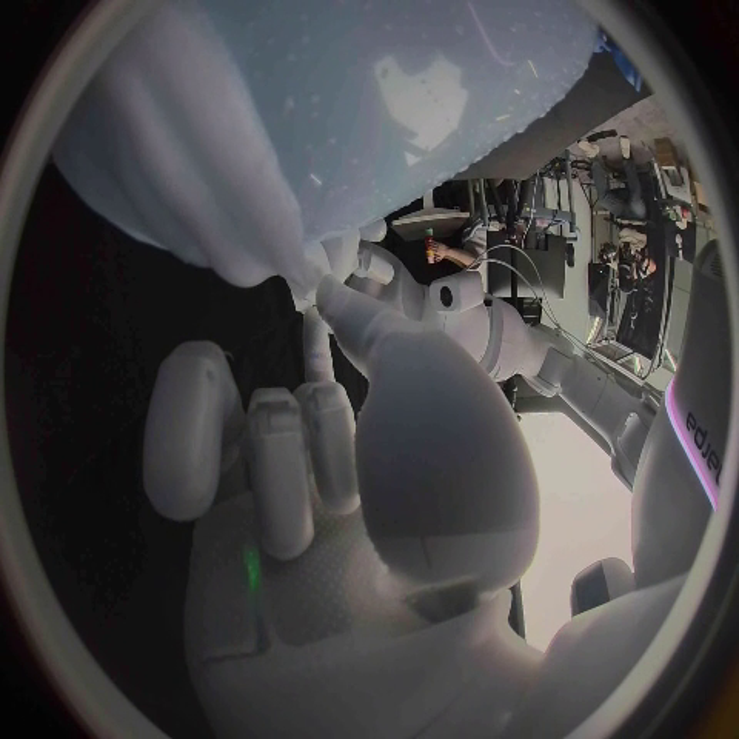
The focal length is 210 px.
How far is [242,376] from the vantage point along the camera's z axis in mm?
660
